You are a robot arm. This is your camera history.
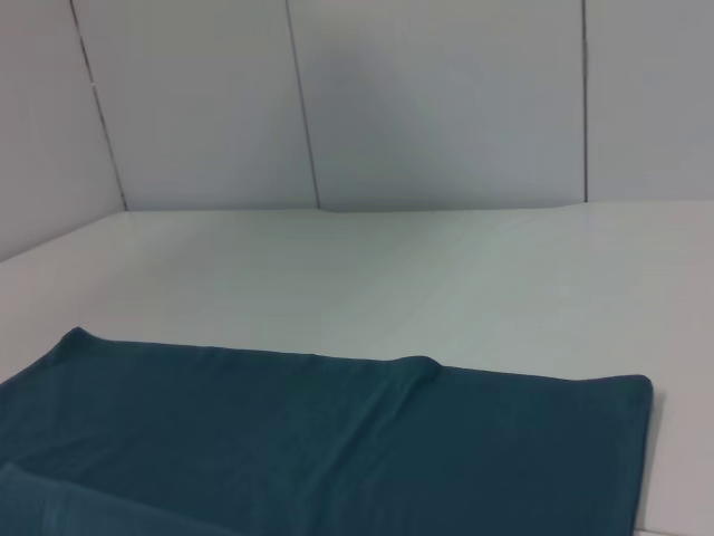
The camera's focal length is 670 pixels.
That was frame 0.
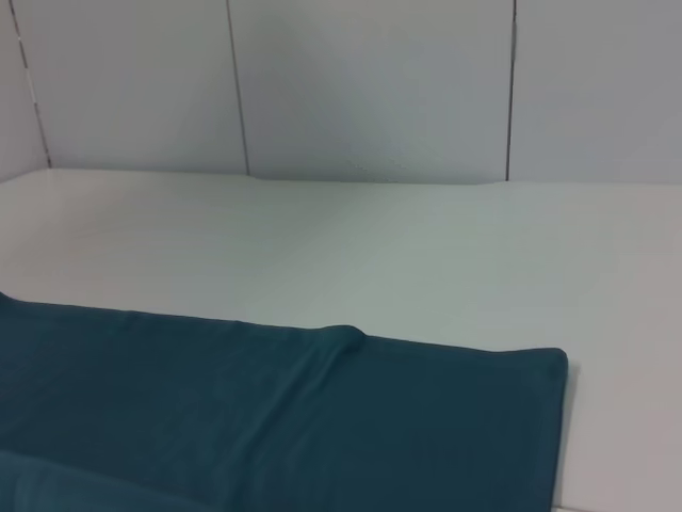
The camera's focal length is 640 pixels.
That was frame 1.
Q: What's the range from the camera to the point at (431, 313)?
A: 55.6 cm.
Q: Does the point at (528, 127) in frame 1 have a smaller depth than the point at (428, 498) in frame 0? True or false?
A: False.
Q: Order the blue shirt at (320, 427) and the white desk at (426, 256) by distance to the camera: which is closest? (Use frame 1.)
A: The blue shirt.
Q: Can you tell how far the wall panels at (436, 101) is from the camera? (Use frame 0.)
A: 89.3 cm.
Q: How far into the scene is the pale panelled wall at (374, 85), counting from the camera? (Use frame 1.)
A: 87.1 cm.
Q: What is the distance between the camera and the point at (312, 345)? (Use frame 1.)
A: 51.5 cm.
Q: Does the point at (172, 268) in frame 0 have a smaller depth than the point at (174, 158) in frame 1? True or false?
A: True.
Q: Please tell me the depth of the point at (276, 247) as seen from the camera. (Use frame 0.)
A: 90.5 cm.
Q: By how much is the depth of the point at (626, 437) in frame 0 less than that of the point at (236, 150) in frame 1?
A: 56.0 cm.
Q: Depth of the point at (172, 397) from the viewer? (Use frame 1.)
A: 46.1 cm.
